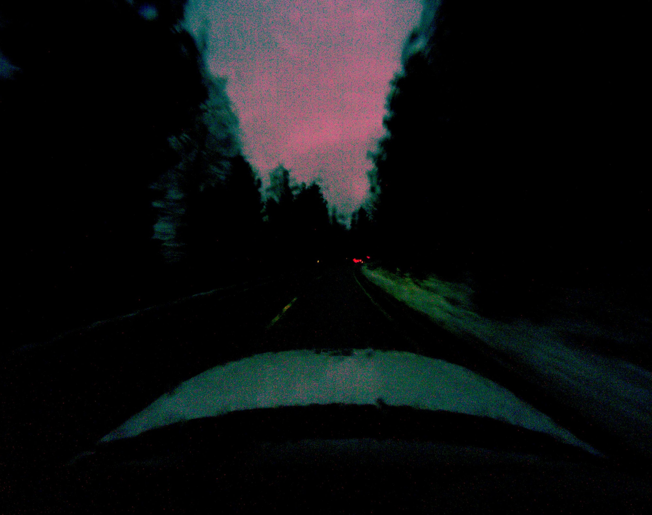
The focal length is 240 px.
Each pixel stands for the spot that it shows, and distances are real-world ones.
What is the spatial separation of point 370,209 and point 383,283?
2554 cm

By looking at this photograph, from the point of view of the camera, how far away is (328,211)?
78.4 meters

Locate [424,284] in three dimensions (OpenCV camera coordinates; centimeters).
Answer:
(442, 132, 1151)

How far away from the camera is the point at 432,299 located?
8771 millimetres

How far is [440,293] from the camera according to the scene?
31.1 ft

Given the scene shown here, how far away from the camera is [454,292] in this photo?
28.8 ft

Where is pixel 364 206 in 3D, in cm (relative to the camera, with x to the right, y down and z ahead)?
(521, -754, 3775)

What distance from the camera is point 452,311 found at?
666 centimetres

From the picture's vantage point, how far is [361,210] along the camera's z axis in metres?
38.7

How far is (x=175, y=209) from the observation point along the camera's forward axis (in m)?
15.9

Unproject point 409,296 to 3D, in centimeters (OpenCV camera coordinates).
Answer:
(308, 155, 948)

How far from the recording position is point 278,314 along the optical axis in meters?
6.45

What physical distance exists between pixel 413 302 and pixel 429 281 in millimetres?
4599

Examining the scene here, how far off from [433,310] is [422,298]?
6.97 ft

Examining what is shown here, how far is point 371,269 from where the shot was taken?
2801 cm
